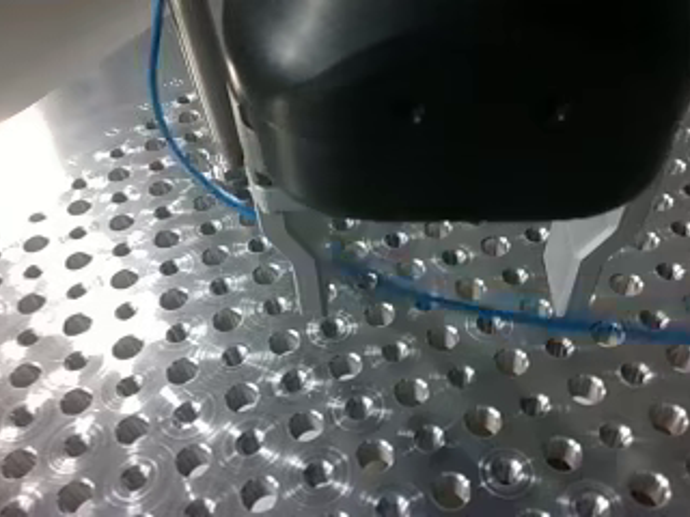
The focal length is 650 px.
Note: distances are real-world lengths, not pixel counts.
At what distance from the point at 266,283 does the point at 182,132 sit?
94mm

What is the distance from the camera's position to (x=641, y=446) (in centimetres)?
15.2

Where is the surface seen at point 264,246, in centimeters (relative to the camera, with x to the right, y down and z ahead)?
(-2.7, -0.4, 21.8)

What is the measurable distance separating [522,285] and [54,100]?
21.9 centimetres

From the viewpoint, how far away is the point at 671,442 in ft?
0.50

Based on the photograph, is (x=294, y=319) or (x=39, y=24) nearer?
(x=294, y=319)

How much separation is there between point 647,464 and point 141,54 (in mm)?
276

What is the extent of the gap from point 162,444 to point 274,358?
3.6 centimetres

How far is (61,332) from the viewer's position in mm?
201

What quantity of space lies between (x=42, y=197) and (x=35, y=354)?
0.247 feet

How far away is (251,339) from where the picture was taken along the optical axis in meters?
0.19

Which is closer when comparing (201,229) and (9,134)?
(201,229)

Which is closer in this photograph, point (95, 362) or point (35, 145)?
point (95, 362)

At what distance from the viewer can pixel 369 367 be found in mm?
179

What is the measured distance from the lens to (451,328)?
184 mm

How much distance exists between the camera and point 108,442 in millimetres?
173

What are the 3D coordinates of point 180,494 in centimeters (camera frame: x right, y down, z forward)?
(-4.0, 5.7, 16.0)

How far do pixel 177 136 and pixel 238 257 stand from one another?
0.08 metres

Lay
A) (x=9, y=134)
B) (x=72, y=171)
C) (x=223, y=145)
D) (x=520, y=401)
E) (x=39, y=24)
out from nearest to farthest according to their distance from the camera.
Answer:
(x=520, y=401) < (x=223, y=145) < (x=72, y=171) < (x=9, y=134) < (x=39, y=24)

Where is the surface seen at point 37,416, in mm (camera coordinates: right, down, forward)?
(-82, 43, 181)

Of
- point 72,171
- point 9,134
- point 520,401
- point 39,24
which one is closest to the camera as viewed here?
point 520,401

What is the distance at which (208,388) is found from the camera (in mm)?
181

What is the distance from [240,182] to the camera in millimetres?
241
